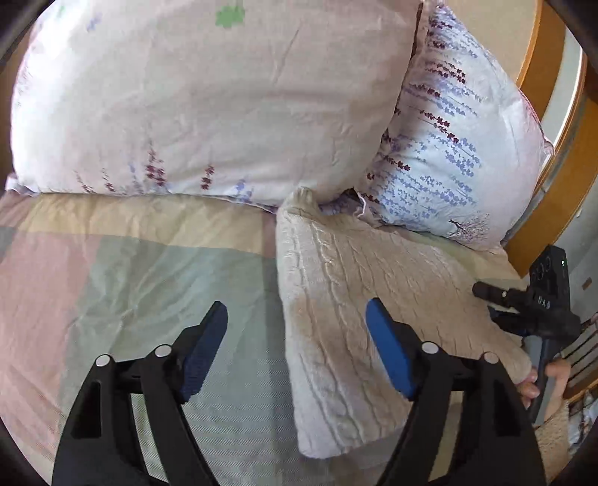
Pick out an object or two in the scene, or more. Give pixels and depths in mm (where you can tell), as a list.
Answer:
- striped pastel bedspread [130, 283]: 165 mm
- folded cream cable-knit sweater [347, 299]
- wooden headboard [541, 67]

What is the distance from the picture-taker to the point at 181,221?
0.23 meters

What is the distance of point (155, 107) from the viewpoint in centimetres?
17.9

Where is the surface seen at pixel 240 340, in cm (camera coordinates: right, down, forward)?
(-4.5, 7.4, 16.8)

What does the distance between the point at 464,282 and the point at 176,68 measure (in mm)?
463

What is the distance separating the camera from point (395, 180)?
0.35 metres

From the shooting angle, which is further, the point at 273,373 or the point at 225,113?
the point at 225,113

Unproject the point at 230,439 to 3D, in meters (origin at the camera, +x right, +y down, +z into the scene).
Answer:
(-0.045, 0.131, 0.111)

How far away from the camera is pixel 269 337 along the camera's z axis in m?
0.18

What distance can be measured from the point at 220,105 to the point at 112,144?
14.0 centimetres

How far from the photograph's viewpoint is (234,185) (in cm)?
28.1

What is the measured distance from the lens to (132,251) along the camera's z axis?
187 mm

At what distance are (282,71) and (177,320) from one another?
0.832 feet

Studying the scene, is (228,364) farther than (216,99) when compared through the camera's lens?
No

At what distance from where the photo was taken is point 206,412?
0.12 metres

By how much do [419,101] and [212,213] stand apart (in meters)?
0.35

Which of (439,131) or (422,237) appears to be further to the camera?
(422,237)

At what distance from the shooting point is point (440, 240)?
15.74 inches
